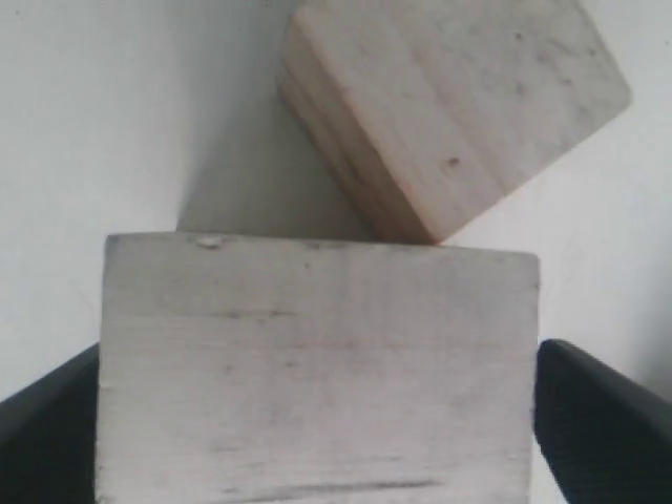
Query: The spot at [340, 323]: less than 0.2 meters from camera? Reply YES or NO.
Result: YES
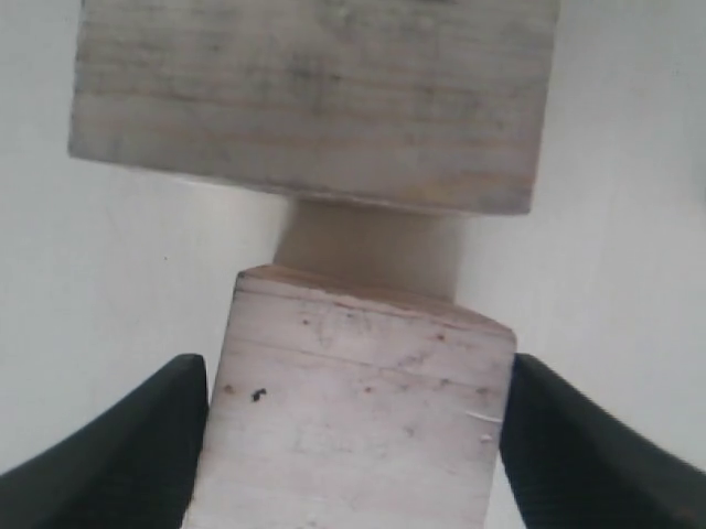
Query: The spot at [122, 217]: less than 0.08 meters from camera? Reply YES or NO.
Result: NO
